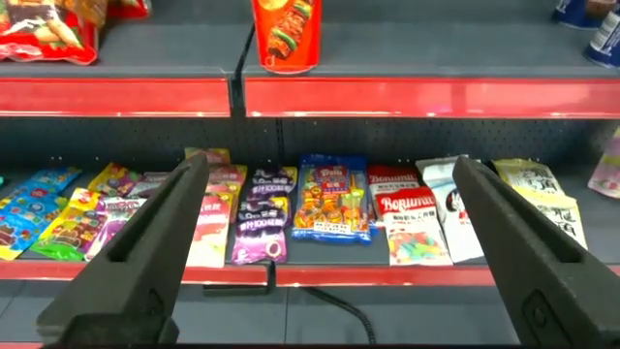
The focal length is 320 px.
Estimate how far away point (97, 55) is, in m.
0.366
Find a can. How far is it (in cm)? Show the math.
Location: (287, 18)
Edge pixels: (257, 37), (319, 37)
Size in the image = 319 - 257 = 62 px
Actual size ≈ 6.1 cm
Distance from the camera = focal length × actual size / size in the image = 320 × 6.1 / 62 = 31.5 cm
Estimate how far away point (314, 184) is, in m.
0.720
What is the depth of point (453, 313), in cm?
94.8
